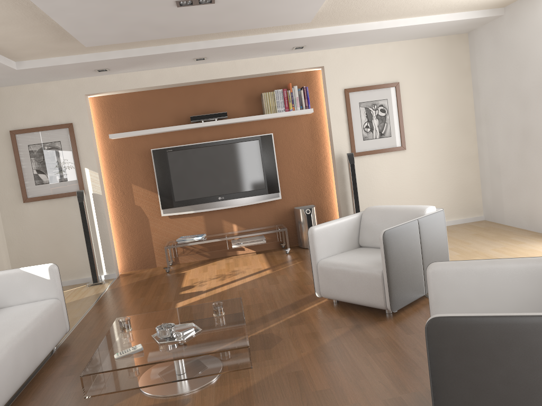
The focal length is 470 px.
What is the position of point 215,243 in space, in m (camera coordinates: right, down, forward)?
(-0.75, 0.55, 6.33)

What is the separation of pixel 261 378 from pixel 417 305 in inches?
57.5

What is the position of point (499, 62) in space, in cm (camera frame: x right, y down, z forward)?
(273, -169, 561)

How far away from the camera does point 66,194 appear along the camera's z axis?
5.79m

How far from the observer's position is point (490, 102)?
5901 mm

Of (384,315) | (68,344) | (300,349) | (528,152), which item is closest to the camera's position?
(300,349)

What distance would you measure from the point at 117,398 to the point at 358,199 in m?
3.99

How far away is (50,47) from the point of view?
4501mm

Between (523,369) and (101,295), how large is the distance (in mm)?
4518

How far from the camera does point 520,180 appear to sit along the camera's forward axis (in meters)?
5.54

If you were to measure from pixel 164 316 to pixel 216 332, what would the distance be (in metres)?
0.59

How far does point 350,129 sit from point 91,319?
3805mm

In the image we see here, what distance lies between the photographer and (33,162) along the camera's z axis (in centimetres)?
573

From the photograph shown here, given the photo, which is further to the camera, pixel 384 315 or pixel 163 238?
pixel 163 238

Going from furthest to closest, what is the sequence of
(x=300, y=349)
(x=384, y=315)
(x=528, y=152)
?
1. (x=528, y=152)
2. (x=384, y=315)
3. (x=300, y=349)

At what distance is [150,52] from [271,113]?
173 centimetres

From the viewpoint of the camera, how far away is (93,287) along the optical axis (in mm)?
5600

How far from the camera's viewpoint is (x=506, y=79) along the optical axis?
18.1 feet

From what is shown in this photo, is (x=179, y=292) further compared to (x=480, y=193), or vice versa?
(x=480, y=193)

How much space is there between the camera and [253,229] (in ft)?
20.3

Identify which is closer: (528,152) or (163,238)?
(528,152)

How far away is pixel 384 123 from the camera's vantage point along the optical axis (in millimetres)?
6164

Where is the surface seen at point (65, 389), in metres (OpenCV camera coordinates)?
(-1.31, 1.19, 3.00)
